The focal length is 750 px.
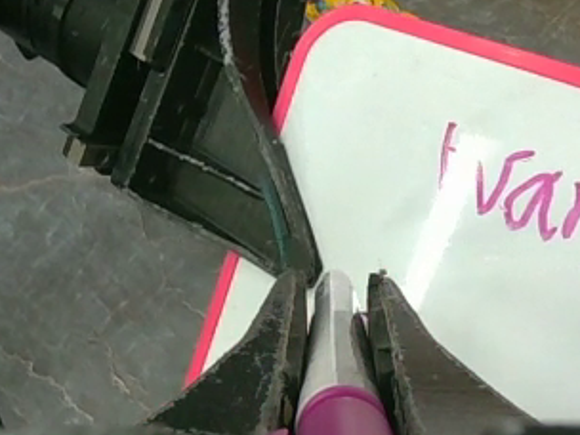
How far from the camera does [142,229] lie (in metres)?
0.480

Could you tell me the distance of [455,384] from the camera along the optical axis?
0.301 feet

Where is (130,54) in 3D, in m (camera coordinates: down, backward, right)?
(-0.059, -0.276, -0.058)

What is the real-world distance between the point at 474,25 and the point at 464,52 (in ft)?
0.931

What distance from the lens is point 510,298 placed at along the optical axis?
229 millimetres

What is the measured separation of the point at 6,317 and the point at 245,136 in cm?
26.2

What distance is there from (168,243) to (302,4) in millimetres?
211

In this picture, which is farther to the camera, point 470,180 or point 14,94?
point 14,94

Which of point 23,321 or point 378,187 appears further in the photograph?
point 23,321

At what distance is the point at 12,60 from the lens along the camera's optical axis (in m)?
0.621

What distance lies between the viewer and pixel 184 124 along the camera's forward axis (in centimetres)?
28.9

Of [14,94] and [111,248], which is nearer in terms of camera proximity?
[111,248]

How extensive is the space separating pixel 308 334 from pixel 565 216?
0.121m

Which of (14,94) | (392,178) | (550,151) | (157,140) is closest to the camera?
(550,151)

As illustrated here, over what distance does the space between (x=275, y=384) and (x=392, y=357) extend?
1.8cm

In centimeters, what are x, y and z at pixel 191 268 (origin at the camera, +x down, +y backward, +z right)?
(3.0, -45.2, -5.8)

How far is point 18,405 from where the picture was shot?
429 millimetres

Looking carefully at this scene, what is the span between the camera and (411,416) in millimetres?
81

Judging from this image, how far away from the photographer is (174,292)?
1.459 ft

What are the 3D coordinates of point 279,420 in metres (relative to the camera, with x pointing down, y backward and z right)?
(0.024, -0.088, -0.001)

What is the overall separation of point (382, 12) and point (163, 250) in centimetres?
25.0

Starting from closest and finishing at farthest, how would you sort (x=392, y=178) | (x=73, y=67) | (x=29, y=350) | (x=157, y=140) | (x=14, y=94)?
(x=392, y=178)
(x=157, y=140)
(x=73, y=67)
(x=29, y=350)
(x=14, y=94)

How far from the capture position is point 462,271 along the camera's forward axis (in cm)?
23.9
